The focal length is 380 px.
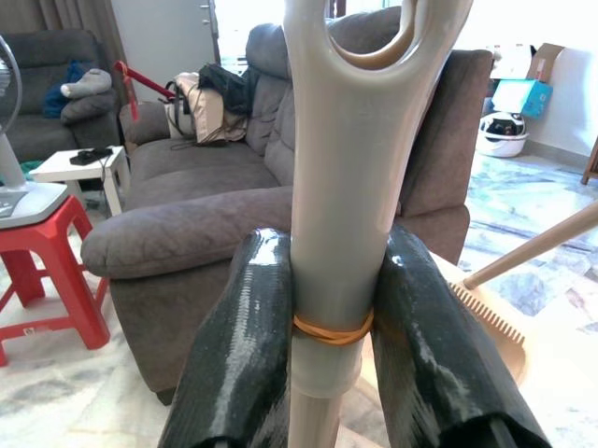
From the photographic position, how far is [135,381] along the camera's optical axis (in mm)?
1046

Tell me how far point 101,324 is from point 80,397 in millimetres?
218

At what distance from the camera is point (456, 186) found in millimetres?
902

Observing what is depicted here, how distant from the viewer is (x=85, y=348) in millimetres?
1162

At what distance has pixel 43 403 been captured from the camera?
99.6 cm

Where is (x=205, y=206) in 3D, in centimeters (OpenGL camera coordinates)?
(-20.3, 3.2, -81.4)

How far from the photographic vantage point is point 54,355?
1.143 metres

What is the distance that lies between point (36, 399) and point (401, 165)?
127.8cm

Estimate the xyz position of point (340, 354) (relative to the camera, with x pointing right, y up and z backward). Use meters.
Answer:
(0.010, -0.032, -0.091)

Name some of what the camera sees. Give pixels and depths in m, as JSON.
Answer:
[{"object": "red stool", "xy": [47, 242], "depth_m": 0.995}]

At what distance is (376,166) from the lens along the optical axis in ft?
0.214

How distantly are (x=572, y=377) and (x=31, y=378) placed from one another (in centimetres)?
147.8

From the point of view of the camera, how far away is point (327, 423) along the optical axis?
0.120 meters

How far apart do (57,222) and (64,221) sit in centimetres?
4.3

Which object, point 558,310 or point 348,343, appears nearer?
point 348,343

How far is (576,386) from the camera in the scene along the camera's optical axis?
0.976 metres

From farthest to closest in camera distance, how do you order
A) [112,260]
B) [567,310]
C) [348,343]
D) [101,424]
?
[567,310] → [101,424] → [112,260] → [348,343]

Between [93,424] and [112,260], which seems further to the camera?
[93,424]
